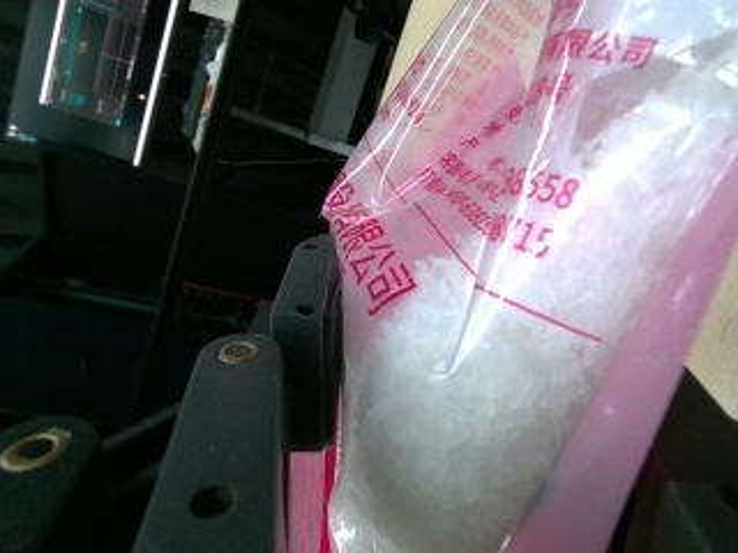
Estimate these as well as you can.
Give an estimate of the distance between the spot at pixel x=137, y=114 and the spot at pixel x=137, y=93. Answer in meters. About 0.057 meters, straight-line.
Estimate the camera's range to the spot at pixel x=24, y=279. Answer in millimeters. It's about 1556 millimeters away.
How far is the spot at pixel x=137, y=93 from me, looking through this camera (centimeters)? Its depth is about 143.6 centimeters.
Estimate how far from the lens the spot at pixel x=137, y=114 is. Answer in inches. Around 57.1 inches.
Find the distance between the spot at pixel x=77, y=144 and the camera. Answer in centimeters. It's about 144.1 centimeters away.
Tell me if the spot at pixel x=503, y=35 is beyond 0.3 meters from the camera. No
